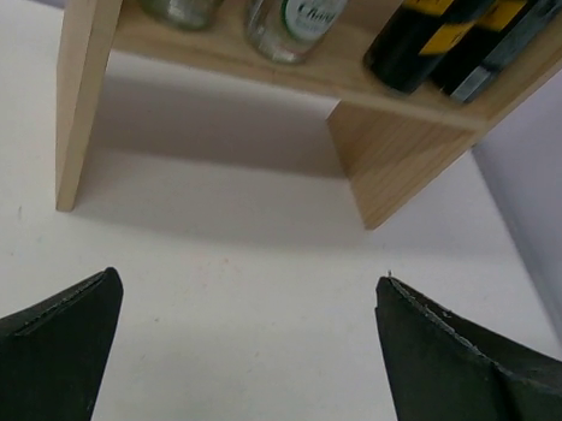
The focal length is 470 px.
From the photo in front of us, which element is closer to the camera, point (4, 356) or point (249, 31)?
point (4, 356)

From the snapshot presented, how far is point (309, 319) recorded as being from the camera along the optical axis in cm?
51.1

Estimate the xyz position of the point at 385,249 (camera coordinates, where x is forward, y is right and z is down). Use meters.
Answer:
(0.634, 0.140, 0.053)

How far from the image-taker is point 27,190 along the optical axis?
0.439 metres

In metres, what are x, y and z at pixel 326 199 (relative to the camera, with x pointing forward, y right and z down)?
(0.633, 0.060, -0.015)

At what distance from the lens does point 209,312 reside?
1.508ft

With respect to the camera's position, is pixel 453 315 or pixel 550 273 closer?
pixel 453 315

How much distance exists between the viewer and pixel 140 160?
1.714 ft

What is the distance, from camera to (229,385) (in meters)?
0.427

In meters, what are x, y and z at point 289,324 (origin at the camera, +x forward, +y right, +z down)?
(0.496, 0.009, 0.121)

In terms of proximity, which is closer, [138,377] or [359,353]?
[138,377]

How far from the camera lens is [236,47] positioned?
355mm

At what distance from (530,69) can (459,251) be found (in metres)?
0.319

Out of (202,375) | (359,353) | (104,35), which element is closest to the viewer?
(104,35)

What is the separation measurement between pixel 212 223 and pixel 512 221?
0.598 metres

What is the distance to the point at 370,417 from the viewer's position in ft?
1.571

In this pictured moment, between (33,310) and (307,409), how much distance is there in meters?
0.394

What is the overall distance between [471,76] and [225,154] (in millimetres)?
291

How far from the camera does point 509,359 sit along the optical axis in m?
0.083

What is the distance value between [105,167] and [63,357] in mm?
420

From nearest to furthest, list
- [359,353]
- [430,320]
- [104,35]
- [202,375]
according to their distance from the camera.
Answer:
[430,320], [104,35], [202,375], [359,353]

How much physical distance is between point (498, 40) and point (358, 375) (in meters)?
0.351

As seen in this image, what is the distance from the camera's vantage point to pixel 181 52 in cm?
32.7
